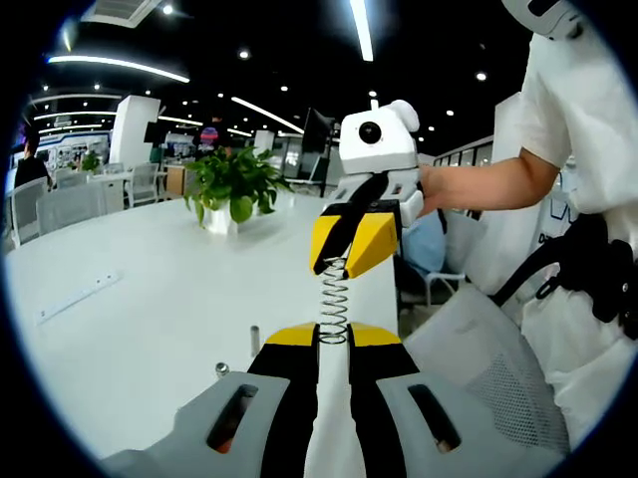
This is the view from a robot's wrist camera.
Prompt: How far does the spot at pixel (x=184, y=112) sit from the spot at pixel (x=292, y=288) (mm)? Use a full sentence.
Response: From the spot at pixel (x=292, y=288) to the spot at pixel (x=184, y=112) it is 6623 millimetres.

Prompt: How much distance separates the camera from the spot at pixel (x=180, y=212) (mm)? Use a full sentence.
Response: The distance between the camera and the spot at pixel (x=180, y=212) comes out to 800 millimetres.

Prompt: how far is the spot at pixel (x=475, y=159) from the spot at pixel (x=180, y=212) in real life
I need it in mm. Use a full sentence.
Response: The real-world distance between the spot at pixel (x=180, y=212) and the spot at pixel (x=475, y=159) is approximately 5005 millimetres.

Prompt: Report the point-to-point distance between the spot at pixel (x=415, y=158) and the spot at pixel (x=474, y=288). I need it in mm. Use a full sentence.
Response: distance from the spot at pixel (x=415, y=158) to the spot at pixel (x=474, y=288) is roughly 206 millimetres

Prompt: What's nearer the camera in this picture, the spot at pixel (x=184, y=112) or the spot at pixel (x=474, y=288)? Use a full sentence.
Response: Depth-wise, of the spot at pixel (x=184, y=112) and the spot at pixel (x=474, y=288), the nearer is the spot at pixel (x=474, y=288).

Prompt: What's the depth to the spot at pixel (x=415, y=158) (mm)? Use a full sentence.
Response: The spot at pixel (x=415, y=158) has a depth from the camera of 187 millimetres.

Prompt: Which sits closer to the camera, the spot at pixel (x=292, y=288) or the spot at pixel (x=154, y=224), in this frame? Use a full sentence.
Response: Between the spot at pixel (x=292, y=288) and the spot at pixel (x=154, y=224), the one that comes first in depth is the spot at pixel (x=292, y=288).

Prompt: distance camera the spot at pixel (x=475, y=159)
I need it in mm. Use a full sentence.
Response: Seen from the camera, the spot at pixel (x=475, y=159) lies at a depth of 3554 millimetres.

